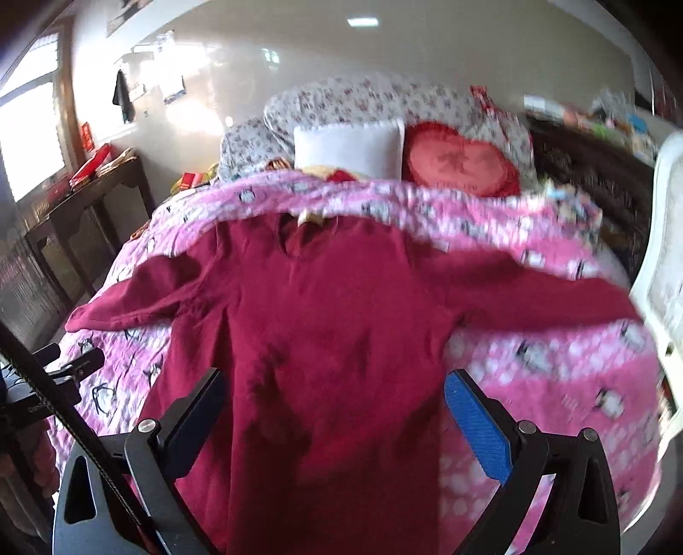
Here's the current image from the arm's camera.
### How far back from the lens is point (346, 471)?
18.1 cm

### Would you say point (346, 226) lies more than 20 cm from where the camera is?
yes

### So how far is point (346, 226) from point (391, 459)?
31.2 cm

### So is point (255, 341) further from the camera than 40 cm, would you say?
no

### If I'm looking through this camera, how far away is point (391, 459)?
18.3 cm

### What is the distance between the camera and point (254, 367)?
25.9 cm

